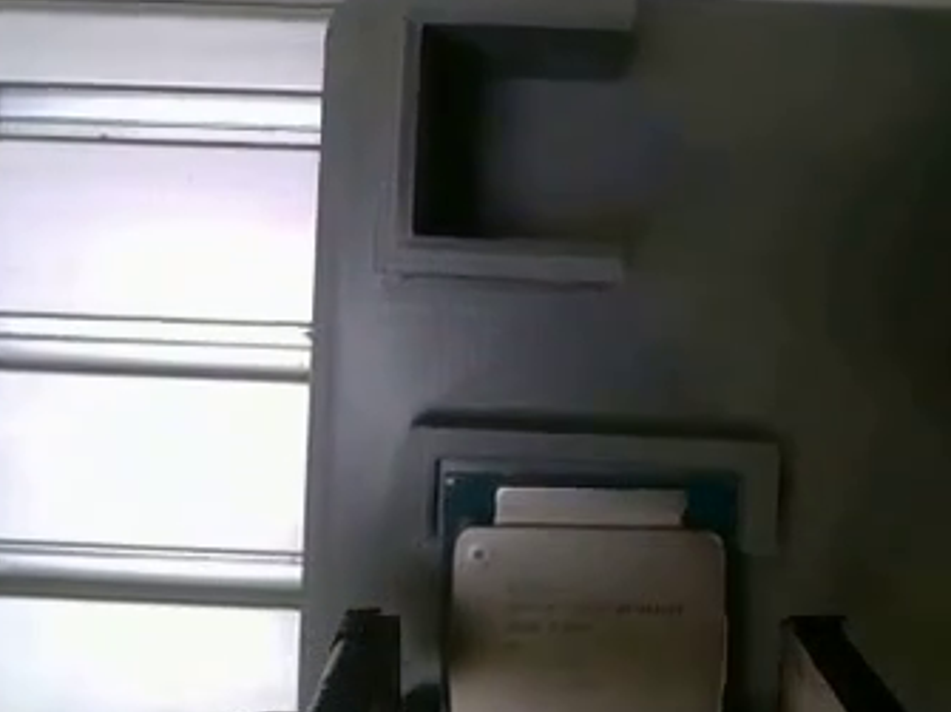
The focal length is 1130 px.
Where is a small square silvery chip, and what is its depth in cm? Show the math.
Location: (589, 636)
Opposite edges: (447, 649), (725, 649)
Apparent size = 725 - 447 = 278 px
Real size ≈ 4.3 cm
Distance = focal length · real size / apparent size = 1130 · 4.3 / 278 = 17.5 cm
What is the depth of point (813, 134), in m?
0.184
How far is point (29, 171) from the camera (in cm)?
19.2
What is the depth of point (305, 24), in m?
0.190
